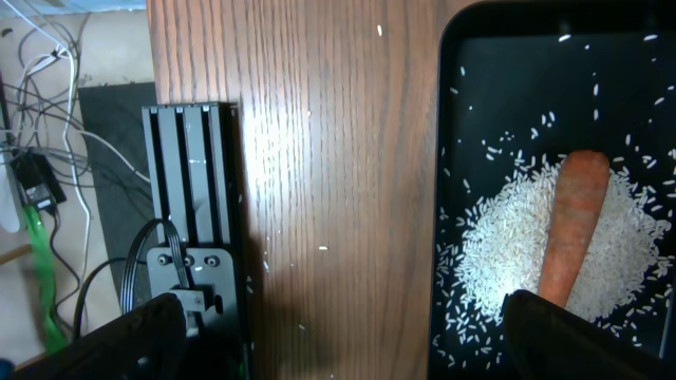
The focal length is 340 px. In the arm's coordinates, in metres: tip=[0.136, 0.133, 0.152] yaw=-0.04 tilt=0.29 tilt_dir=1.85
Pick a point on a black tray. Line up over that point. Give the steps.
Black tray: pixel (529, 78)
Spot straight below the gripper: (360, 196)
Error right in the image ≈ 0.111 m
Error up in the image ≈ 0.084 m
Image right, in the arm's axes = (cos(yaw), sin(yaw)) = (cos(-0.04), sin(-0.04)) = (0.999, -0.040)
Image up, in the arm's axes = (-sin(yaw), cos(yaw)) = (0.040, 0.999)
Move = error right * image right + error up * image up = 0.111 * (0.999, -0.040) + 0.084 * (0.040, 0.999) = (0.114, 0.079) m
Goal = tip + move = (0.136, 0.133) + (0.114, 0.079) = (0.250, 0.212) m
Distance to move = sqrt(0.114^2 + 0.079^2) = 0.139 m
Lined up before moving (within 0.02 m)? 0.139 >= 0.02, so no
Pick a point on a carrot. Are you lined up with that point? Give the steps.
Carrot: pixel (585, 170)
Spot straight below the gripper: (360, 196)
Error right in the image ≈ 0.140 m
Error up in the image ≈ 0.027 m
Image right, in the arm's axes = (cos(yaw), sin(yaw)) = (cos(-0.04), sin(-0.04)) = (0.999, -0.040)
Image up, in the arm's axes = (-sin(yaw), cos(yaw)) = (0.040, 0.999)
Move = error right * image right + error up * image up = 0.140 * (0.999, -0.040) + 0.027 * (0.040, 0.999) = (0.141, 0.021) m
Goal = tip + move = (0.136, 0.133) + (0.141, 0.021) = (0.277, 0.154) m
Distance to move = sqrt(0.141^2 + 0.021^2) = 0.143 m
Lined up (within 0.02 m)? 0.143 >= 0.02, so no
